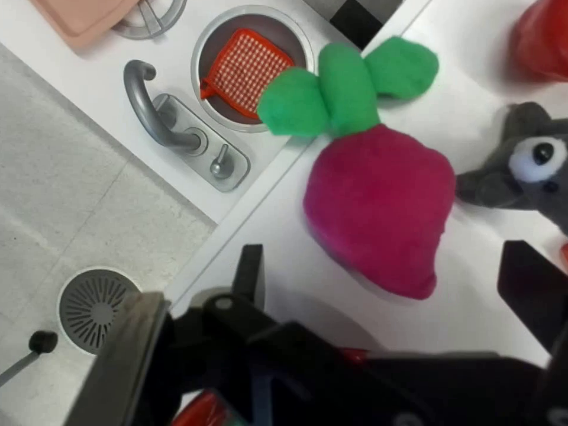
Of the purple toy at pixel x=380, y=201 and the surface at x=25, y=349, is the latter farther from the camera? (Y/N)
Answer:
Y
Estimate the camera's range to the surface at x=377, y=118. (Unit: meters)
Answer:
The surface at x=377, y=118 sits about 0.184 m away.
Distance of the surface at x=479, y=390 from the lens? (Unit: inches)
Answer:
Roughly 3.3 in from the viewpoint.
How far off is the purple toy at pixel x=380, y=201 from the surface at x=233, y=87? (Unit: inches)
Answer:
Around 19.5 in, point to point.
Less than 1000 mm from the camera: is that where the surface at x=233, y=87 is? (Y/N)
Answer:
Y
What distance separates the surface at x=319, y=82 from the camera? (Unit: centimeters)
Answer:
It's 19.2 cm away.
